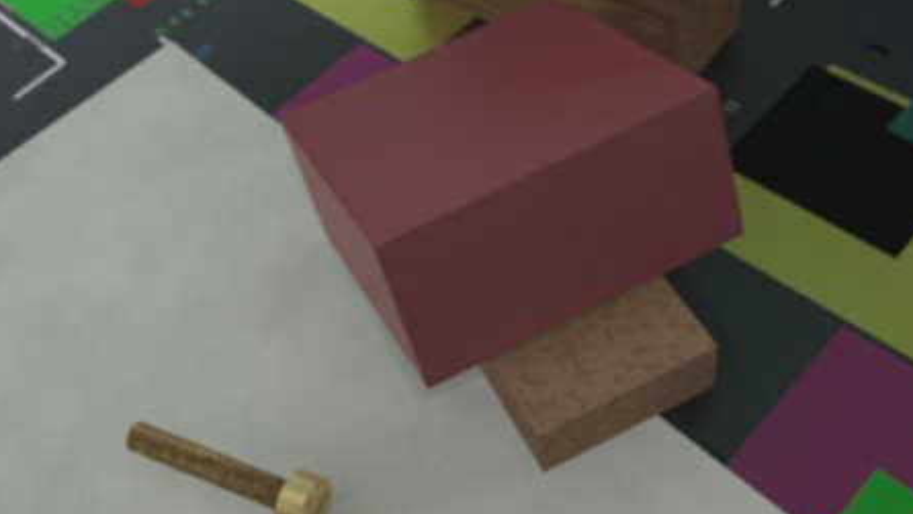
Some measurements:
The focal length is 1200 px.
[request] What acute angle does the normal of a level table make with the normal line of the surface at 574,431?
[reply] 89 degrees
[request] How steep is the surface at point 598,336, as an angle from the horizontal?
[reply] 0 degrees
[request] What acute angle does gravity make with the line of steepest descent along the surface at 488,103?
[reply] 69 degrees
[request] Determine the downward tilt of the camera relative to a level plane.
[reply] 53 degrees
